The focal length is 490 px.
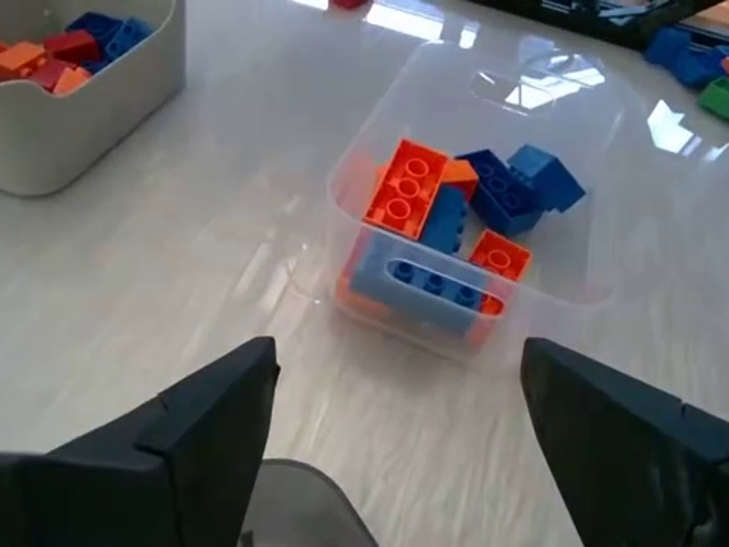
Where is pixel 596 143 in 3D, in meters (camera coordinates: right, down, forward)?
(0.202, -0.113, 0.439)

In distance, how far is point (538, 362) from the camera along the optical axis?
0.099 m

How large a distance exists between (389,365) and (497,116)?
10.43 inches

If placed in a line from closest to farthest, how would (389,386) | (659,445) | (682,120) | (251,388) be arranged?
(659,445) < (251,388) < (389,386) < (682,120)

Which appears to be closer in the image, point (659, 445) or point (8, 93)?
point (659, 445)

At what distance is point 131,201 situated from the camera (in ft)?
1.013

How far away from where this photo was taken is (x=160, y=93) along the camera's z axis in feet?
1.193

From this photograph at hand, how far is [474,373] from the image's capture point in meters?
0.275

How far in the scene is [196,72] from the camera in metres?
0.410

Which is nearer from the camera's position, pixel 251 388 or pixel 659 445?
pixel 659 445

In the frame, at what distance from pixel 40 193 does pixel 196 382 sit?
11.10 inches

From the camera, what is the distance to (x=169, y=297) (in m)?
0.270

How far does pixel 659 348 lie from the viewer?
1.010 ft

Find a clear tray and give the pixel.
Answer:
(459, 260)

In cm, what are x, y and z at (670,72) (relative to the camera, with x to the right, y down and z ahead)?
(33.4, -22.0, 55.3)

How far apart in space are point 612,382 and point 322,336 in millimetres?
201

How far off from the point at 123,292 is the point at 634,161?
41.4 centimetres

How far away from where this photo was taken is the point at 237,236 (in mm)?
306
